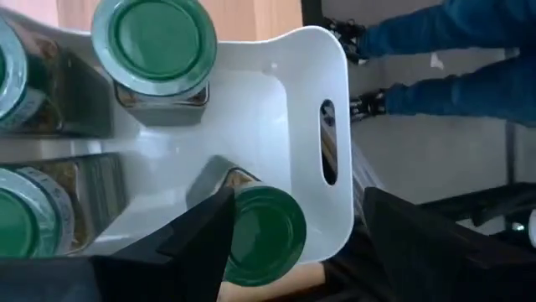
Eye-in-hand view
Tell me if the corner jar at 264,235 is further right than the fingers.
No
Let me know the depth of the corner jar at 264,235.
Roughly 11.4 centimetres.
